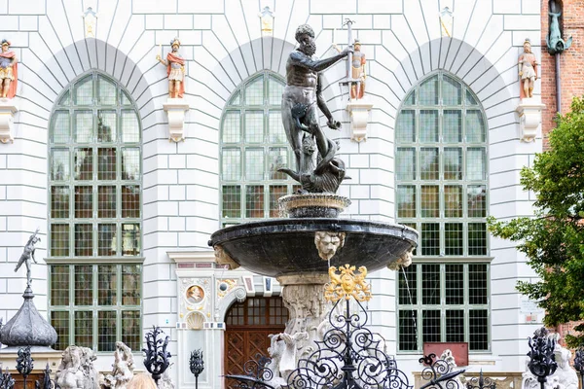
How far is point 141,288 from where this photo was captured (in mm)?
33875

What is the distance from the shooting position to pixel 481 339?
33938 mm

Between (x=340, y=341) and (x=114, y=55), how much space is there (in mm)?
19496

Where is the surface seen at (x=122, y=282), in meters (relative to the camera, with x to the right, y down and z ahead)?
(-4.95, 2.57, 34.06)

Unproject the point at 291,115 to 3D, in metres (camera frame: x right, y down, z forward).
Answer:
(-0.01, -1.25, 18.42)

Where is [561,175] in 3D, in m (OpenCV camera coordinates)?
(5.96, -0.42, 25.91)

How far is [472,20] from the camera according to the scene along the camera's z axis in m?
34.1

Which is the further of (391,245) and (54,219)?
(54,219)

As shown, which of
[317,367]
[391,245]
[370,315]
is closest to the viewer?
[317,367]

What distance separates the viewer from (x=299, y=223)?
653 inches

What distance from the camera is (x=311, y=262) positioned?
17172 mm

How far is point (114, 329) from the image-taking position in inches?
1336

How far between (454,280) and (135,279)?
9279mm

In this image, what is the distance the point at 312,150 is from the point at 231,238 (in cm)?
221

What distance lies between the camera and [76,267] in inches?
1342

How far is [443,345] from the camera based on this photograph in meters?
33.4

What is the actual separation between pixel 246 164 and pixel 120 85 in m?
4.43

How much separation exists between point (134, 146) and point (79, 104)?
2097 millimetres

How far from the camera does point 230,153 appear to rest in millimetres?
34469

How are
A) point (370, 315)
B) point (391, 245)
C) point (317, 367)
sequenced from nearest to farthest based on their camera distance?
point (317, 367)
point (391, 245)
point (370, 315)

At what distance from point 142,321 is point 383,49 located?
10527 mm

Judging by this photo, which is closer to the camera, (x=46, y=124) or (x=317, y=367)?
(x=317, y=367)
